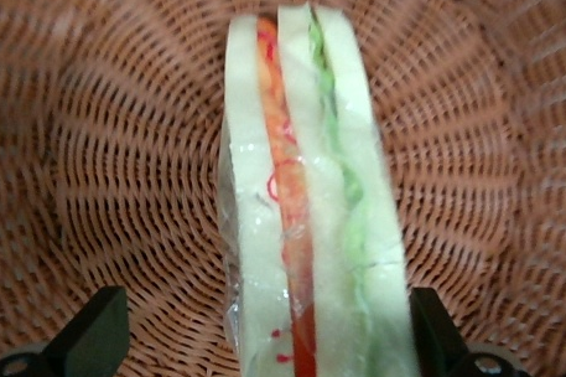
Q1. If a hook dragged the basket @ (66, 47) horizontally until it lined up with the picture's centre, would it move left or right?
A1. right

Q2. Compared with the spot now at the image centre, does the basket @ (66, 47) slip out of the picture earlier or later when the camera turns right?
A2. earlier

